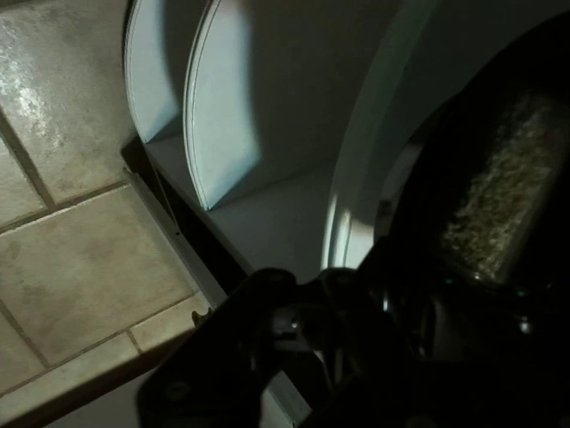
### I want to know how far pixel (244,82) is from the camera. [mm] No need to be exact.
469 mm.

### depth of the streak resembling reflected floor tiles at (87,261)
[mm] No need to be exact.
822 mm.

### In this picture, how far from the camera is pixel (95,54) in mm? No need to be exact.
694 mm.

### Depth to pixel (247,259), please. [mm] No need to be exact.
443 mm.

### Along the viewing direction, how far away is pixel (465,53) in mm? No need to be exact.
236 mm.

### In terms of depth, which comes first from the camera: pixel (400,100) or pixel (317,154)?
Pixel (400,100).

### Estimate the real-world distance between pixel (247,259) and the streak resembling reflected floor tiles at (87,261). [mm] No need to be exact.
500 mm.

